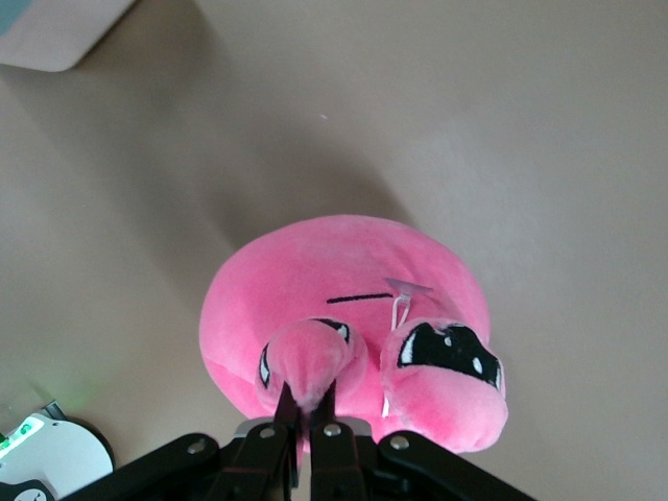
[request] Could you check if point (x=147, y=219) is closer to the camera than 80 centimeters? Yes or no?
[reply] Yes
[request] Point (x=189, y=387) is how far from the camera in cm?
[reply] 55.6 centimeters
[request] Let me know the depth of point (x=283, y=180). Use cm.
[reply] 47.5 centimeters
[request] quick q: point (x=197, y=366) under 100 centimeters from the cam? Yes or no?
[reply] Yes
